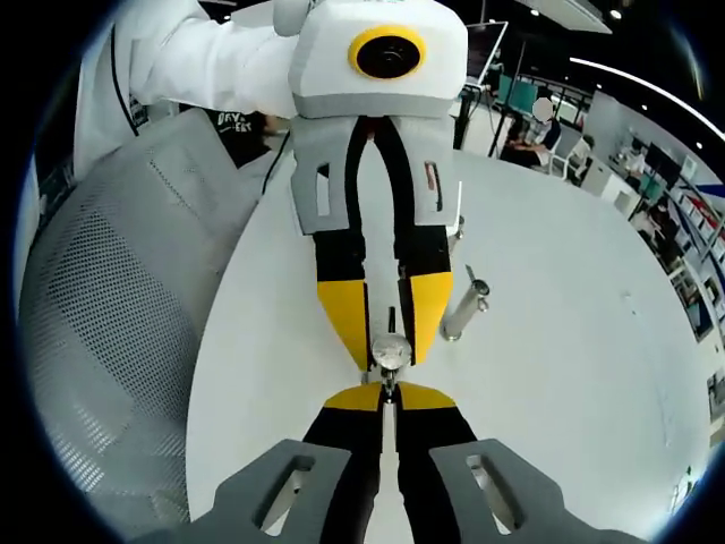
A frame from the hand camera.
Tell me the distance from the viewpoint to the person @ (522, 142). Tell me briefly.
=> In this image, the depth of the person @ (522, 142) is roughly 164.9cm.
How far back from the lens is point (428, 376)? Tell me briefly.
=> Point (428, 376) lies at roughly 16.5cm from the camera.
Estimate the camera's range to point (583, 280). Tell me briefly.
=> The range from the camera to point (583, 280) is 25.4cm.
